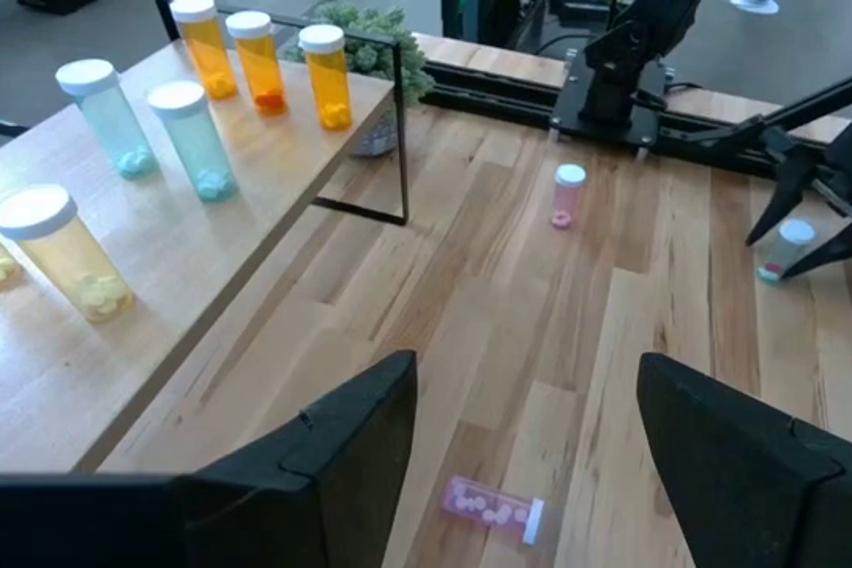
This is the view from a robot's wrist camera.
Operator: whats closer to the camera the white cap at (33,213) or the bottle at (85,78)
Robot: I'd say the white cap.
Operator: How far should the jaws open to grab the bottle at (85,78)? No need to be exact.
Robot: Somewhere near 1 inch.
